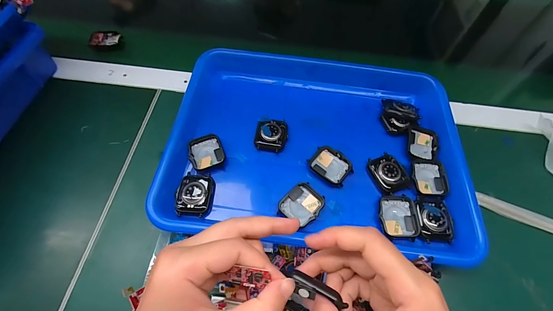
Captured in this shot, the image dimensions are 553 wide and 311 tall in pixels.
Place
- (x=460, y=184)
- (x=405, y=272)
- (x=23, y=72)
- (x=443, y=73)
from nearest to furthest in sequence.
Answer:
1. (x=405, y=272)
2. (x=460, y=184)
3. (x=23, y=72)
4. (x=443, y=73)

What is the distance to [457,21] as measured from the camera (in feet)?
4.910

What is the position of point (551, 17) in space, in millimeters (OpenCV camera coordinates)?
(1294, -649, 1229)

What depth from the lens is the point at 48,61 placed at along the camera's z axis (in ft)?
1.178

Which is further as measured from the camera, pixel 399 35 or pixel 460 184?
pixel 399 35

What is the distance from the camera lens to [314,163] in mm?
297

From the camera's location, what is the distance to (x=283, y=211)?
0.882 ft

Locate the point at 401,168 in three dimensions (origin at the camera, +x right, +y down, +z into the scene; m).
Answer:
(0.140, 0.015, 0.294)

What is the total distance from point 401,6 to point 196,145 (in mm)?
1902

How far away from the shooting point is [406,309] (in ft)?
0.483

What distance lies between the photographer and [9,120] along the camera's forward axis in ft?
1.017

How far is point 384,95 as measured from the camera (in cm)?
37.6

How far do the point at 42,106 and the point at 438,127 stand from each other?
1.754 feet

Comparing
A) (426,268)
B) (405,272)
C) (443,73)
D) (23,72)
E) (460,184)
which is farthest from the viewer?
(443,73)

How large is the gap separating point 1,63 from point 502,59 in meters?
1.976

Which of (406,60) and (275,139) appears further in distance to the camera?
(406,60)

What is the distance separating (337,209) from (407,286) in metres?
0.132

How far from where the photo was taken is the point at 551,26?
4.083 feet

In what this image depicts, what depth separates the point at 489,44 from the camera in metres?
1.435

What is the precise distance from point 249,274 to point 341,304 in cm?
6.5

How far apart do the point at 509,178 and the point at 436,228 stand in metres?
0.191

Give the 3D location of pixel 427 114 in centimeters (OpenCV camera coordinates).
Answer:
(20.0, -5.4, 34.6)

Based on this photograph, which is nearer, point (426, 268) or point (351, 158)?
point (426, 268)
